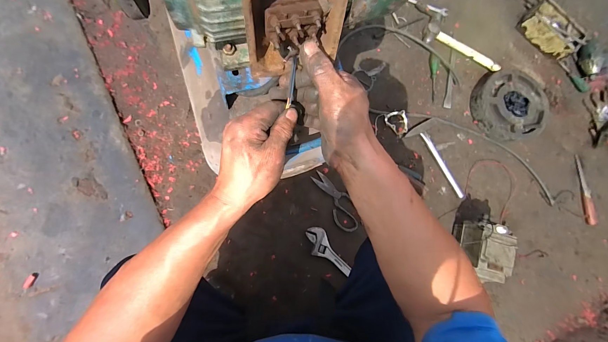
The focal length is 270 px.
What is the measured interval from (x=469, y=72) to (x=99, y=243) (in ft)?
3.765

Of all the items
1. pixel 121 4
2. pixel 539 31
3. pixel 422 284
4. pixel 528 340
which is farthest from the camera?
pixel 539 31

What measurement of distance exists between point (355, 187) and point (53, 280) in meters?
0.680

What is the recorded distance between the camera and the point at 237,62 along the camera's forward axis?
33.4 centimetres

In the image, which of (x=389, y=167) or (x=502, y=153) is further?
(x=502, y=153)

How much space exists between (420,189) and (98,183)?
2.704 ft

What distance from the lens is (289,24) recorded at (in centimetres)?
25.1

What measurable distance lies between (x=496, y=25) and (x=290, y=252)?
1.022m

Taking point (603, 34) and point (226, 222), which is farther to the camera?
point (603, 34)

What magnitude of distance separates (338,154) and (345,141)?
2.1cm

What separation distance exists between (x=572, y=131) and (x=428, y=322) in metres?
1.037

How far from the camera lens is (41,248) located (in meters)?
0.573

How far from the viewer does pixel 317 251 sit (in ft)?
2.349

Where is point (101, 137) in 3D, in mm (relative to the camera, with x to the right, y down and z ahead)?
(-469, -77, 632)

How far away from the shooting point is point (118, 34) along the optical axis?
2.267 ft

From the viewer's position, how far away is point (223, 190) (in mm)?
276

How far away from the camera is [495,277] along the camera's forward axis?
69.0cm

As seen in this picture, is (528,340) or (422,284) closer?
(422,284)

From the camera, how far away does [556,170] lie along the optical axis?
0.890 meters

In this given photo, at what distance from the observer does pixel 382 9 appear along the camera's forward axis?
1.013 ft

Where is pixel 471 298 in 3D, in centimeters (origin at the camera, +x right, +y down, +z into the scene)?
(18.2, 13.8, 29.5)

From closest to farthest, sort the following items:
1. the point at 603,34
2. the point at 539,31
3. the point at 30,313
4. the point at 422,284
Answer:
the point at 422,284 < the point at 30,313 < the point at 539,31 < the point at 603,34

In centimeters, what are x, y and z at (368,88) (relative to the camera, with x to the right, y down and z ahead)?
(19.7, -25.2, 83.2)
